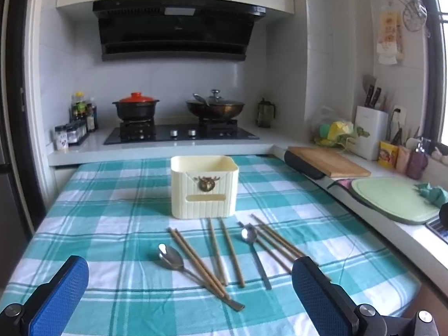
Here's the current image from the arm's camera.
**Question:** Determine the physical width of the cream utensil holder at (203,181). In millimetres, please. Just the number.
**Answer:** 156

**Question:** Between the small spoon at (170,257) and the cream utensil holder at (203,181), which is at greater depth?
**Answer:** cream utensil holder

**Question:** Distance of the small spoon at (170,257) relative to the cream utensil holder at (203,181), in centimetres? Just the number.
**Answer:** 19.6

